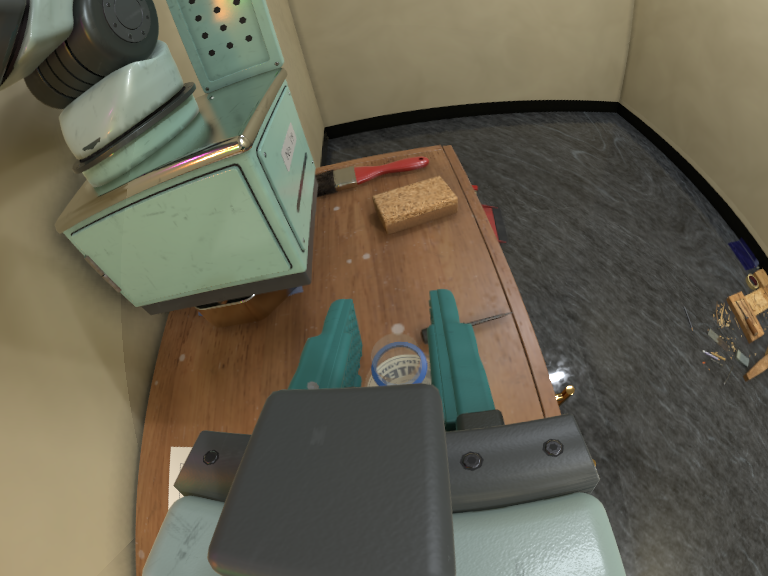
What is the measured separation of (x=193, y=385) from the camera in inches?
14.44

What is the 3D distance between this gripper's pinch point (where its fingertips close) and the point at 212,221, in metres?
0.205

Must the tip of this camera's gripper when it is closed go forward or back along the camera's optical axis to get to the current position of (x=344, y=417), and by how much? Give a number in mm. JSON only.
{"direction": "back", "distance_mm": 108}

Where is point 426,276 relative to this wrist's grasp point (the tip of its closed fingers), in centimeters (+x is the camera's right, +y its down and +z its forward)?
(4.8, -2.9, 25.5)

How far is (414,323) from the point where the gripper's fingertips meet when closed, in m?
0.221

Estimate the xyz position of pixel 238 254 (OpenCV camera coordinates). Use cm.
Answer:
(-14.1, -3.2, 30.3)

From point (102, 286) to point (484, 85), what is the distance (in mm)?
2507

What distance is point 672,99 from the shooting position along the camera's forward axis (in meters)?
1.464

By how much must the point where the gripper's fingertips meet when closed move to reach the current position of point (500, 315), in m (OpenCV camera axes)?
(0.123, 0.015, 0.194)

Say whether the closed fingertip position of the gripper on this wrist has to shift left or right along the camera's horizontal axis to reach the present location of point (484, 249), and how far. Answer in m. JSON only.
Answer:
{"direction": "right", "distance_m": 0.127}

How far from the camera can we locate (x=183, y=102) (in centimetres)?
25.3

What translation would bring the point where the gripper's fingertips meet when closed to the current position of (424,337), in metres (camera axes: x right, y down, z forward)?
(0.037, 0.037, 0.188)

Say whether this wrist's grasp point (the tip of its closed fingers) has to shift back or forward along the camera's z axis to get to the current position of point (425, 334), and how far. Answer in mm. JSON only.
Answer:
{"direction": "forward", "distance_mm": 188}

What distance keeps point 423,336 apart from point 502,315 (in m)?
0.091

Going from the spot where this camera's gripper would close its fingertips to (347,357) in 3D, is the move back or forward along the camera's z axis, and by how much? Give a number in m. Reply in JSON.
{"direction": "back", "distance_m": 0.038}

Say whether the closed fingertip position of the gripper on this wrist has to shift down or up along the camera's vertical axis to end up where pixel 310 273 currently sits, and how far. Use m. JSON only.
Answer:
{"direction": "up", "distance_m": 0.031}

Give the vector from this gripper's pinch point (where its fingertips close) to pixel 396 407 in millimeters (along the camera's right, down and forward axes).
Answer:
(-3, 4, -108)

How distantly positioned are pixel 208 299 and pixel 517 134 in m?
2.278

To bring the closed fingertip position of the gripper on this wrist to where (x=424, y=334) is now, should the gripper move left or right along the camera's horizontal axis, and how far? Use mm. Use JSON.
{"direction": "right", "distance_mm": 37}

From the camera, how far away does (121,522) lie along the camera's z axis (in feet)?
0.796
